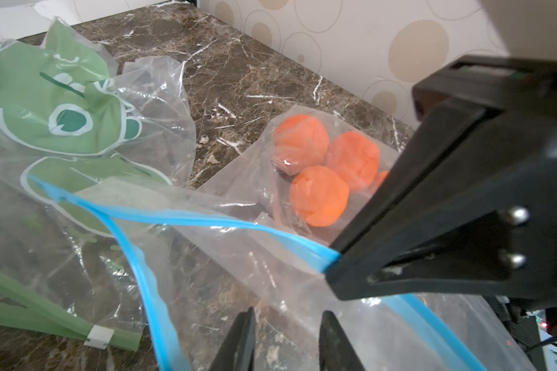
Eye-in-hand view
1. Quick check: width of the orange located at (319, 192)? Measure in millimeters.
about 68mm
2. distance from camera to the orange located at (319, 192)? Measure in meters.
about 0.28m
